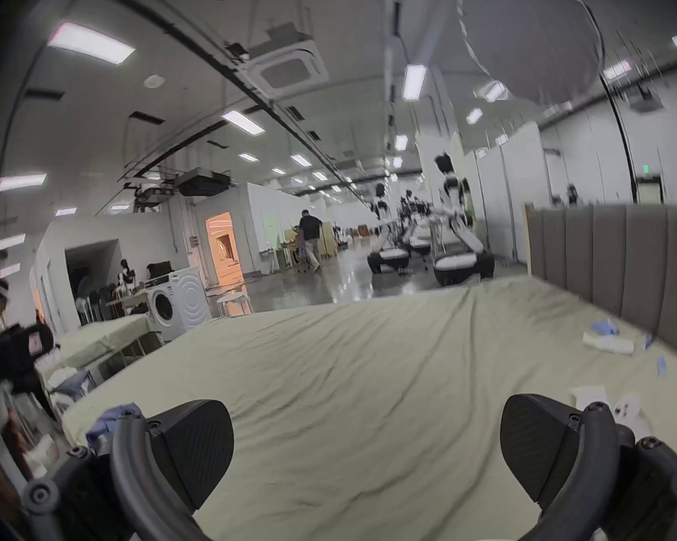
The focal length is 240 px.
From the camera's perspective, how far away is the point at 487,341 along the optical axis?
53.3 centimetres

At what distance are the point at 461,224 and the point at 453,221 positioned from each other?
9.5cm

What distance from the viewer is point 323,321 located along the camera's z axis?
1.00 metres

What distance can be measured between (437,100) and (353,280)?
5.46 metres

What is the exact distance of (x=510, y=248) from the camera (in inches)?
118.19

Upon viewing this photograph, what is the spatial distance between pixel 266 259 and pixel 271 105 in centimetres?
481.4

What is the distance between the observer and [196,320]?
2.74 metres

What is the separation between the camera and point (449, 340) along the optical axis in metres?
0.60

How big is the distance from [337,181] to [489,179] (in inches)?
230.60

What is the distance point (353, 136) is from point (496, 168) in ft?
21.32

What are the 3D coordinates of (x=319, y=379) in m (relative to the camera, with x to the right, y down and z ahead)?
(-0.051, 0.271, 0.562)

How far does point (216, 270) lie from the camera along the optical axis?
7794 millimetres

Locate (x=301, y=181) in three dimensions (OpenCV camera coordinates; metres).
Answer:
(-1.410, -3.257, 8.462)

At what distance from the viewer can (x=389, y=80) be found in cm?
435.4

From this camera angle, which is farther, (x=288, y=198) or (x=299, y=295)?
(x=288, y=198)

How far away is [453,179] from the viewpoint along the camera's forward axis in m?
2.25

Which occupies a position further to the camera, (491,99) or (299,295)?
(491,99)

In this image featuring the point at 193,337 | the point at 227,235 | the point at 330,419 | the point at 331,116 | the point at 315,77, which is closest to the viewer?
the point at 330,419

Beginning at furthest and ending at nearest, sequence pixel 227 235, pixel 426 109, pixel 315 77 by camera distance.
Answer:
pixel 227 235 → pixel 426 109 → pixel 315 77

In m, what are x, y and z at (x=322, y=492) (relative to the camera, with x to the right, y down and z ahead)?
(-0.033, 0.316, 0.245)

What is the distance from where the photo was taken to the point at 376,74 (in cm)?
518.8

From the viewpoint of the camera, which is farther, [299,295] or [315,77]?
[299,295]

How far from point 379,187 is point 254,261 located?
5144mm
